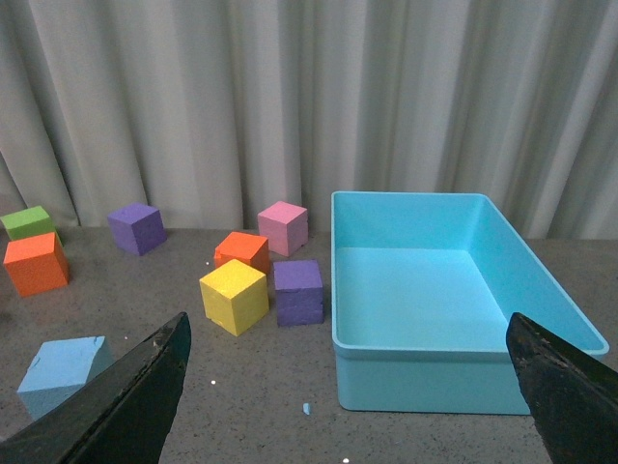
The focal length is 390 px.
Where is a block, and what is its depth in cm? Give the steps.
Position in the image: (235, 290)
Edge pixels: (215, 269), (256, 321)
Size in pixels = √((256 - 215)² + (321 - 269)²) = 66 px
Physical size ≈ 8.3 cm
Depth = focal length · physical size / size in pixels = 390 · 8.3 / 66 = 49.0 cm
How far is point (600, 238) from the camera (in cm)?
69.4
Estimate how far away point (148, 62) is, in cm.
58.1
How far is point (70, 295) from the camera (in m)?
0.551
